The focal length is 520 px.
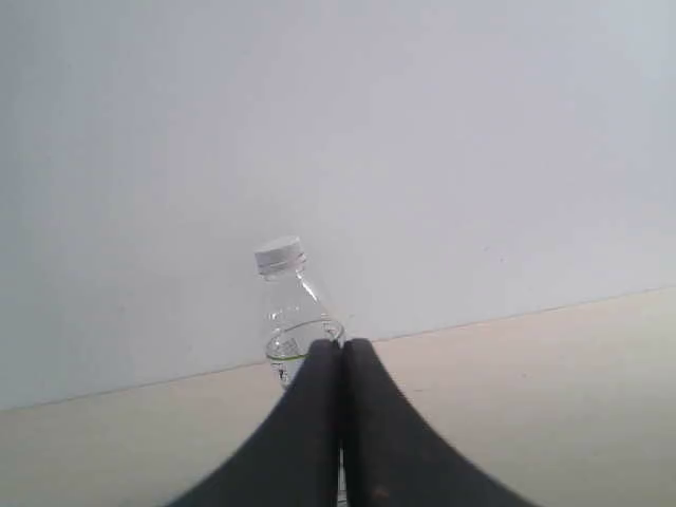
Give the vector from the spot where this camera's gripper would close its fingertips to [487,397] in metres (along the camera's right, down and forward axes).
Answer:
(0.156, 0.139, 0.425)

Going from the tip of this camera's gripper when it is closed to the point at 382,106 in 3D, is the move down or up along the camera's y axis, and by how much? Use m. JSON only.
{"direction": "up", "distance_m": 0.188}

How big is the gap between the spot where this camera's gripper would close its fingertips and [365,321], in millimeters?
614

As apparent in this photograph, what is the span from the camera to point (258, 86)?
0.651m

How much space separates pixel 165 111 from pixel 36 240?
27.7cm

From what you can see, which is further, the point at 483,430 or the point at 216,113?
the point at 216,113

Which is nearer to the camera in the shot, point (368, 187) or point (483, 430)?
point (483, 430)

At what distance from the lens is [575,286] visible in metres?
0.676

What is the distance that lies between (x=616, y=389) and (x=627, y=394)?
13 mm

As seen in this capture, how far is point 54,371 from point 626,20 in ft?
2.985

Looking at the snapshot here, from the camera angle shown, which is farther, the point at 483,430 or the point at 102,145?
the point at 102,145

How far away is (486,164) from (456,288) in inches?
6.68

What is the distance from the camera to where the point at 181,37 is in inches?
25.43

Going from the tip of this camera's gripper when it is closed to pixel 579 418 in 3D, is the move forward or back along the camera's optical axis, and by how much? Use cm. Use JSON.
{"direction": "forward", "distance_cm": 36.1}

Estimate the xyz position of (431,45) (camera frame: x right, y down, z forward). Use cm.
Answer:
(11.1, -21.9, 61.4)

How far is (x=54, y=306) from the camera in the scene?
2.551 feet

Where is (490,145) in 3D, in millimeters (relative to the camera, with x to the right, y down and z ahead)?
(188, -106, 637)

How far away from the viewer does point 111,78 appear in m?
0.671

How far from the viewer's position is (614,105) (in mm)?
609

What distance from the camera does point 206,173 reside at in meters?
0.692

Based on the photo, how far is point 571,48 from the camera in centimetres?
59.7

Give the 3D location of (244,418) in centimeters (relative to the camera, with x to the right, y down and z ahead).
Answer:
(-11.0, 22.3, 62.5)

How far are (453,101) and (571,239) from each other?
0.751 feet

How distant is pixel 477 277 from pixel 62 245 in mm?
581

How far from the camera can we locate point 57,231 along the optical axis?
0.742 metres
